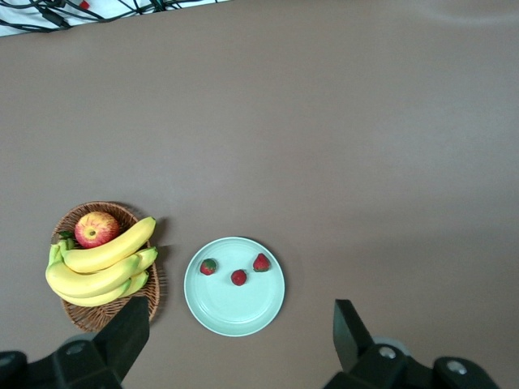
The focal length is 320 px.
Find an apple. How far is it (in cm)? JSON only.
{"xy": [96, 228], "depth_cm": 58.0}
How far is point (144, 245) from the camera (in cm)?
62.0
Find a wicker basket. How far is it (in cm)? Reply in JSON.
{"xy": [89, 319], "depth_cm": 64.0}
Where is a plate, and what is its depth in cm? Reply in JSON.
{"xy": [229, 309], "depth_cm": 64.0}
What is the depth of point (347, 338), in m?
0.12
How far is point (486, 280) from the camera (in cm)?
62.3
